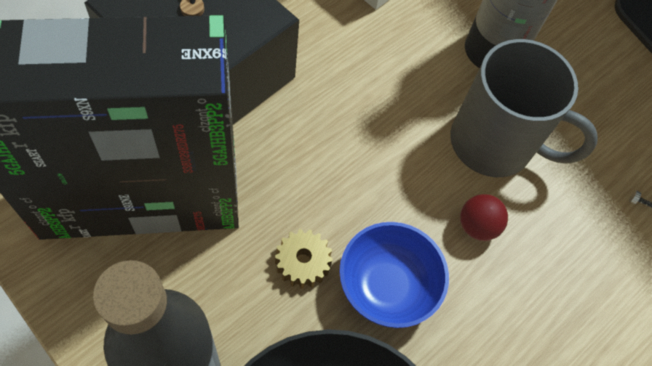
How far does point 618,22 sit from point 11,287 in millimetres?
636

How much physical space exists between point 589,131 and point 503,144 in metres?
0.07

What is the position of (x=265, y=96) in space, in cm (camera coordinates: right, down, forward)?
(-5.5, -8.0, 61.5)

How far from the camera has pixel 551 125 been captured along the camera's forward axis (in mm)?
533

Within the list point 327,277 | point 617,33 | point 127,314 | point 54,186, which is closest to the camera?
point 127,314

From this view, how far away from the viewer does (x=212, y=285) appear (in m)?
0.54

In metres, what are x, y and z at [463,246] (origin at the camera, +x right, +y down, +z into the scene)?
(0.119, 0.055, 0.574)

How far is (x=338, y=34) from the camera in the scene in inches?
26.10

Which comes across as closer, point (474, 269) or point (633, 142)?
point (474, 269)

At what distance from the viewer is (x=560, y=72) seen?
0.56 metres

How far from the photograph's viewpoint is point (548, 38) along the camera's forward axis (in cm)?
68.3

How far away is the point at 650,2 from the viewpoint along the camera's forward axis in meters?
0.70

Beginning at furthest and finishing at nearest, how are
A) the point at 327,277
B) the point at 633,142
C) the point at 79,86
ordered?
the point at 633,142
the point at 327,277
the point at 79,86

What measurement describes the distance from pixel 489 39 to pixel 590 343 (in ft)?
0.93

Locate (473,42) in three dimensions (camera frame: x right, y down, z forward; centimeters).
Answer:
(14.3, -13.6, 64.5)

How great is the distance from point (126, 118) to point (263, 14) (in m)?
0.20

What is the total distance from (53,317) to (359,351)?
239 mm

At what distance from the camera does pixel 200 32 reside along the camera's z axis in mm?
398

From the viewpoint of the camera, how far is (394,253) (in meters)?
0.56

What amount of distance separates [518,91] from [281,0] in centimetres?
25.3

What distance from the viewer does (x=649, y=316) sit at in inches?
22.04

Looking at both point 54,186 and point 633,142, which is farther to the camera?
point 633,142
